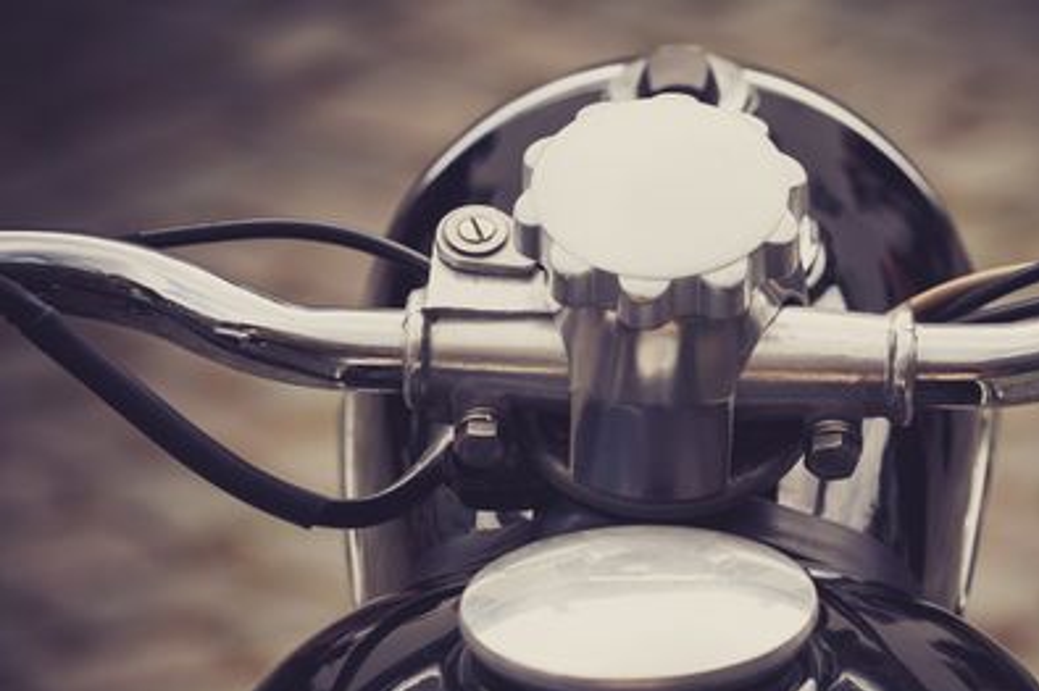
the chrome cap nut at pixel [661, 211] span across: 7 cm
